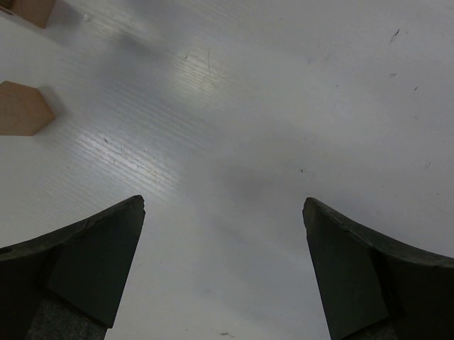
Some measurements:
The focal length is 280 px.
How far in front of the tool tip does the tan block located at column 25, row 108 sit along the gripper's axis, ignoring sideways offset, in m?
About 0.084 m.
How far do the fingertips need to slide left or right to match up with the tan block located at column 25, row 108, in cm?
Just about 15.1 cm to the left.
